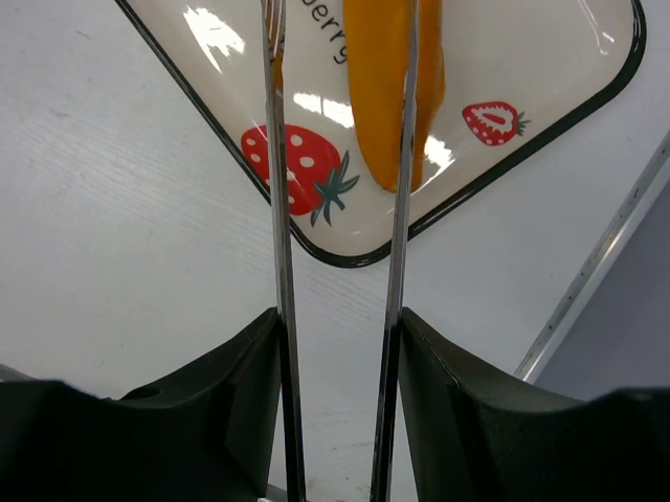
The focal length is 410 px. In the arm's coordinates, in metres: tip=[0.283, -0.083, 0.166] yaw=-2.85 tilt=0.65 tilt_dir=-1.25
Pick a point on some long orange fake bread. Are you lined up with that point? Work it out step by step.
Long orange fake bread: pixel (378, 25)
Spot straight below the gripper: (348, 234)
Gap right in the picture ≈ 0.018 m
Gap up in the picture ≈ 0.126 m
Picture right, in the arm's axes = (cos(yaw), sin(yaw)) = (cos(-2.85), sin(-2.85)) = (-0.958, -0.287)
Picture up, in the arm's axes = (-sin(yaw), cos(yaw)) = (0.287, -0.958)
Move = gap right × picture right + gap up × picture up = 0.018 × (-0.958, -0.287) + 0.126 × (0.287, -0.958) = (0.019, -0.126) m
Goal = tip + move = (0.283, -0.083) + (0.019, -0.126) = (0.302, -0.209) m
Length of the move = √(0.019² + (-0.126)²) = 0.127 m
Lined up (within 0.02 m)? 0.127 ≥ 0.02, so no
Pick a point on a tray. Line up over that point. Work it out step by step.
Tray: pixel (534, 65)
Spot straight below the gripper: (348, 234)
Gap right in the picture ≈ 0.127 m
Gap up in the picture ≈ 0.115 m
Picture right, in the arm's axes = (cos(yaw), sin(yaw)) = (cos(-2.85), sin(-2.85)) = (-0.958, -0.287)
Picture up, in the arm's axes = (-sin(yaw), cos(yaw)) = (0.287, -0.958)
Move = gap right × picture right + gap up × picture up = 0.127 × (-0.958, -0.287) + 0.115 × (0.287, -0.958) = (-0.089, -0.147) m
Goal = tip + move = (0.283, -0.083) + (-0.089, -0.147) = (0.194, -0.230) m
Length of the move = √((-0.089)² + (-0.147)²) = 0.172 m
Lined up to begin with (within 0.02 m)? 0.172 ≥ 0.02, so no
